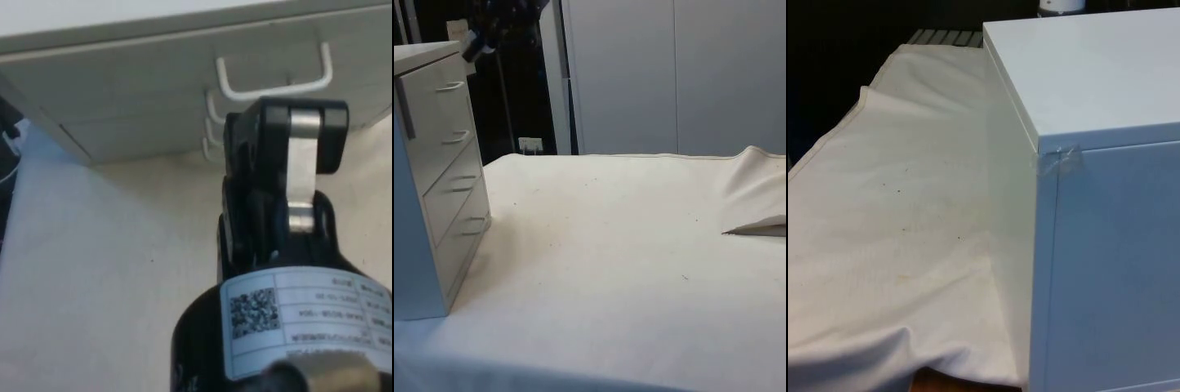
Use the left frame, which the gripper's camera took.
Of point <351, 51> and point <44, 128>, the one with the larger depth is point <44, 128>.
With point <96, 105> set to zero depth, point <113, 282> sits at 19.8cm.
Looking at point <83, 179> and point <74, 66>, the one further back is point <83, 179>.
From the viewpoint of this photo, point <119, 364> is 56.6cm away.
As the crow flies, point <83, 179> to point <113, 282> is 12.9cm.
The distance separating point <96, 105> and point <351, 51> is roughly 18.8cm.
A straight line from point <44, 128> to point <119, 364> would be 29.0cm long.
